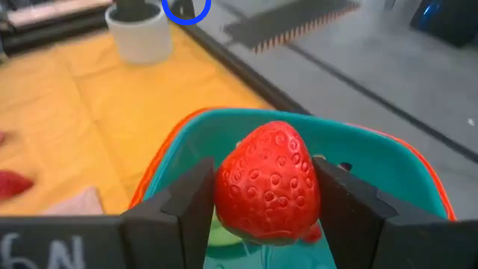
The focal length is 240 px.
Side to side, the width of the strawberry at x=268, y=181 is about 1.5 inches.
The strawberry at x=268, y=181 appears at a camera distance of 3.5 inches.
